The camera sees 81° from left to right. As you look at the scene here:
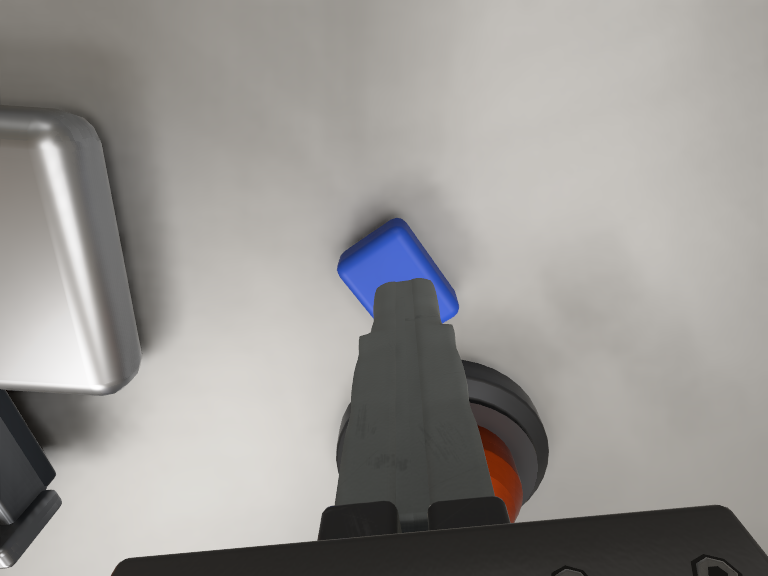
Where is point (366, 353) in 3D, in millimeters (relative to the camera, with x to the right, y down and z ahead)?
(-5, 18, 121)

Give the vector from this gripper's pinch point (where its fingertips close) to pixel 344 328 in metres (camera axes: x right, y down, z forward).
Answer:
(-0.036, 0.024, 0.147)

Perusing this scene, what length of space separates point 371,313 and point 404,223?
5.9 cm

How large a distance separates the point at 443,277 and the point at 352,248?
60mm

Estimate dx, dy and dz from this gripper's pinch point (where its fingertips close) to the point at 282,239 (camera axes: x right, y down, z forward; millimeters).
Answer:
(-74, -36, 121)

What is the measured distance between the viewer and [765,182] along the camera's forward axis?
268 mm

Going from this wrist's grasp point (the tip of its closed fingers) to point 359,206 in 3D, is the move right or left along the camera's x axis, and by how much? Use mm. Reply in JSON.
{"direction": "left", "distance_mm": 24}

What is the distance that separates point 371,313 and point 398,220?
0.059 meters

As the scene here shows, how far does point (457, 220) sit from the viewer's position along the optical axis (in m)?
0.282

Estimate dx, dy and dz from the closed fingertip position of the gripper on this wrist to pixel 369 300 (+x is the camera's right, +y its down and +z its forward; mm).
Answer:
(-17, 3, 105)

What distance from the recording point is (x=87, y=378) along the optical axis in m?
0.283

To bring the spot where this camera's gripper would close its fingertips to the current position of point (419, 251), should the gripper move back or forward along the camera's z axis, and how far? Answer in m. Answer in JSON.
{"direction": "forward", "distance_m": 0.095}

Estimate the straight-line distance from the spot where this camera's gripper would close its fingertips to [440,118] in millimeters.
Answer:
137

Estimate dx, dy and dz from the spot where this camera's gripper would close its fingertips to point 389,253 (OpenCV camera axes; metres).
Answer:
(-0.005, -0.025, 0.092)

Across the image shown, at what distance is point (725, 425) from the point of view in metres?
0.343

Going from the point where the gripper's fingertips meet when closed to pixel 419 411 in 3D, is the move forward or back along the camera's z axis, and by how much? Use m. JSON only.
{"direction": "back", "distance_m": 0.071}

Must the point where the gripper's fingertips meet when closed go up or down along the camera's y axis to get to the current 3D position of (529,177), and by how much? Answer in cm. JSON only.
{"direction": "up", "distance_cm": 7.1}

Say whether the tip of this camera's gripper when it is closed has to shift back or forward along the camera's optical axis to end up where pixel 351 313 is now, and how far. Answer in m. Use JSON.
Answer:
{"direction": "forward", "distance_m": 0.142}

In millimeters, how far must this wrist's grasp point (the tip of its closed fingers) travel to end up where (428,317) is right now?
35

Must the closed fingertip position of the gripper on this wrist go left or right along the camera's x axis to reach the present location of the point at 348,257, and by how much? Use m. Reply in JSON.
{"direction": "left", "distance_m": 0.030}
